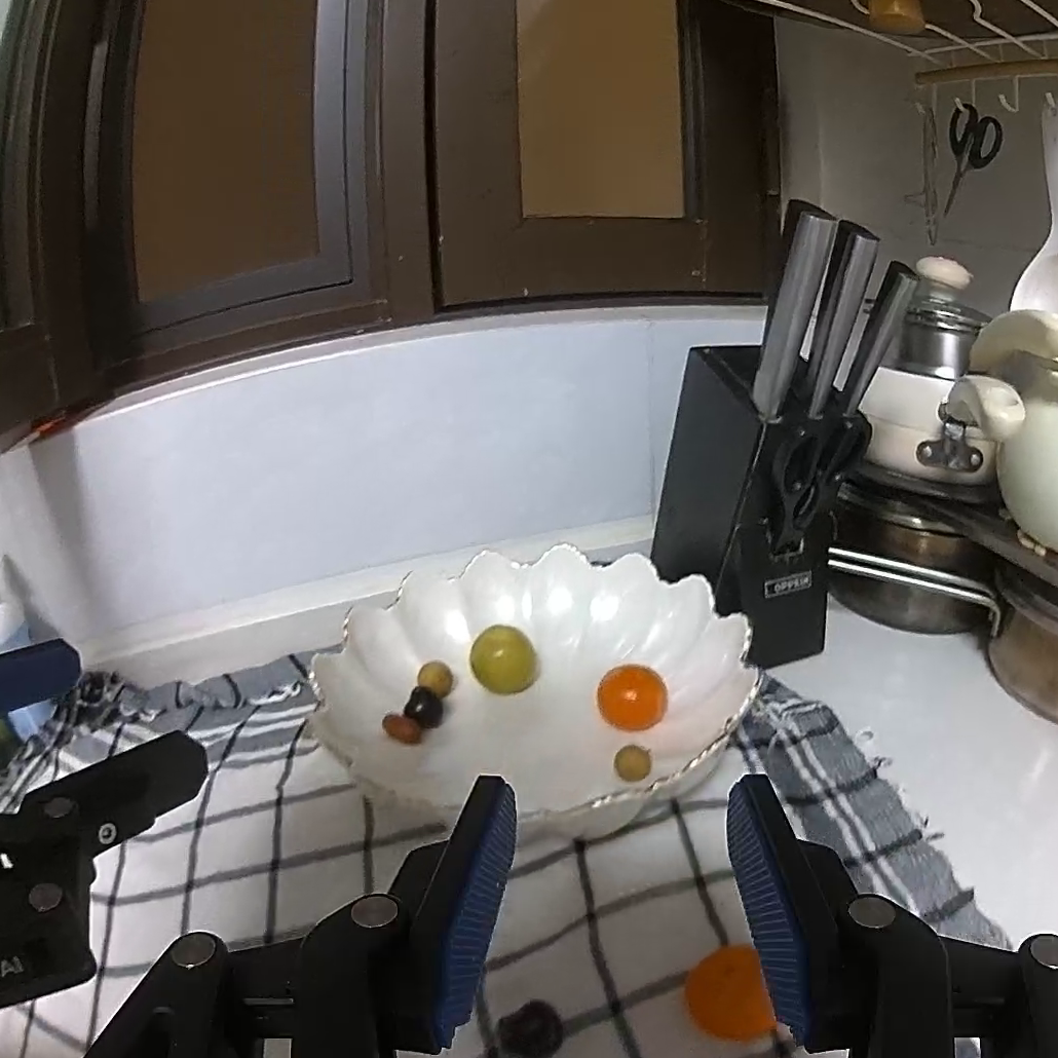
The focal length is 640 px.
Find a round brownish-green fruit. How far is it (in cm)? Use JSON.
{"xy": [500, 657], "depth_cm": 43.2}
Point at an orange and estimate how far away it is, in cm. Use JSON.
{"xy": [728, 1000], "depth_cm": 22.6}
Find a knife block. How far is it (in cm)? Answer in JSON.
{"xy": [717, 504], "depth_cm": 43.4}
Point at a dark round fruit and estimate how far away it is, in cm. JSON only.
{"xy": [529, 1033], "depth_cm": 22.3}
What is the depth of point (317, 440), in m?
0.446
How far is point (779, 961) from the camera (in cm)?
7.0
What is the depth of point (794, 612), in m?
0.466
